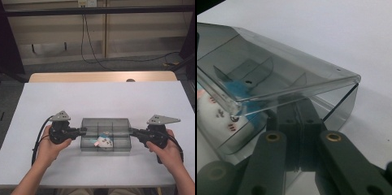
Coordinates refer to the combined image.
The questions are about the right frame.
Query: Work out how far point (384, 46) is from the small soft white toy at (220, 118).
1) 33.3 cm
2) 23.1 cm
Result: 2) 23.1 cm
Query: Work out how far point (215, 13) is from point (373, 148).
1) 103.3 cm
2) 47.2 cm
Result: 2) 47.2 cm
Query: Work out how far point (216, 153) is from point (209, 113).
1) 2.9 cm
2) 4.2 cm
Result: 2) 4.2 cm
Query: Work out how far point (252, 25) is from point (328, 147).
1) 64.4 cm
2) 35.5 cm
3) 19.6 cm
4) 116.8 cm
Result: 2) 35.5 cm
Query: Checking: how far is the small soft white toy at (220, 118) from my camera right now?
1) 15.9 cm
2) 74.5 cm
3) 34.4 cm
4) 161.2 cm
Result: 1) 15.9 cm
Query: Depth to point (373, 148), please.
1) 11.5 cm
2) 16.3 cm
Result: 2) 16.3 cm
